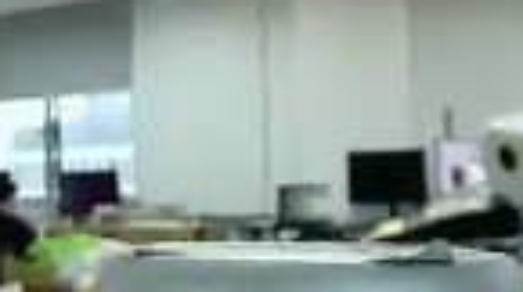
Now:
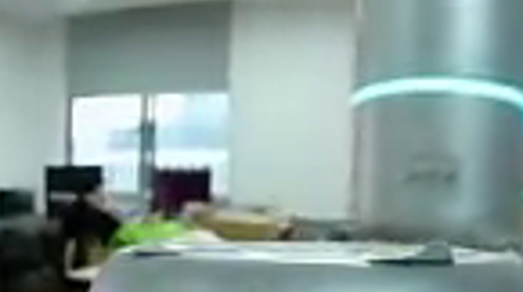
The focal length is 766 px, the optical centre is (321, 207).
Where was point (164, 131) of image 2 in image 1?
[68, 132]
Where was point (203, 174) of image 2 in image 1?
[110, 175]
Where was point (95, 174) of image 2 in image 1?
[4, 181]
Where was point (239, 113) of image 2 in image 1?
[143, 111]
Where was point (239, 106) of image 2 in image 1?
[143, 104]
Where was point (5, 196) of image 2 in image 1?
out of view
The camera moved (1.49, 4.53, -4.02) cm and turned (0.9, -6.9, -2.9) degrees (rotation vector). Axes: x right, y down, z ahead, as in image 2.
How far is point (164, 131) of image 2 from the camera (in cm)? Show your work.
Same point in image 1: (68, 132)
Lens distortion: too large to triangulate
Depth ≈ 549.0 cm
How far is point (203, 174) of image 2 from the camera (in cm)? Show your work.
Same point in image 1: (110, 175)
Lens distortion: too large to triangulate
Depth ≈ 531.7 cm
